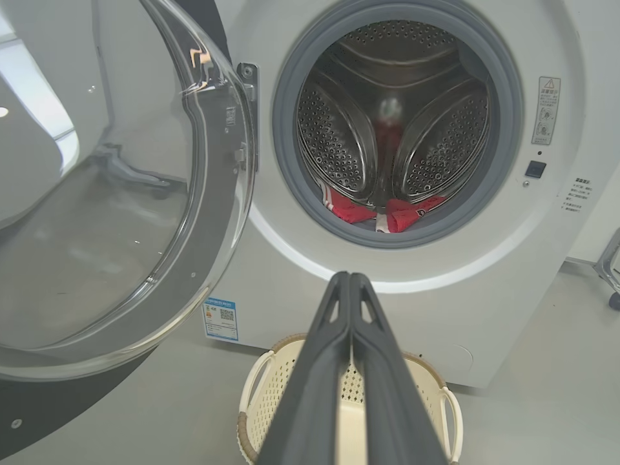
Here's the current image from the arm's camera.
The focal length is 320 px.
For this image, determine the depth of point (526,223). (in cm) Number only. 41
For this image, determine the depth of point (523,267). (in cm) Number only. 43
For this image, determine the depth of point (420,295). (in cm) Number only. 48
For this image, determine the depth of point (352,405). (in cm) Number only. 53
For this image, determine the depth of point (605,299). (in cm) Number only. 93
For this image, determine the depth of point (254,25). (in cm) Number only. 39
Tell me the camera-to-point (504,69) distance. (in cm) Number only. 35
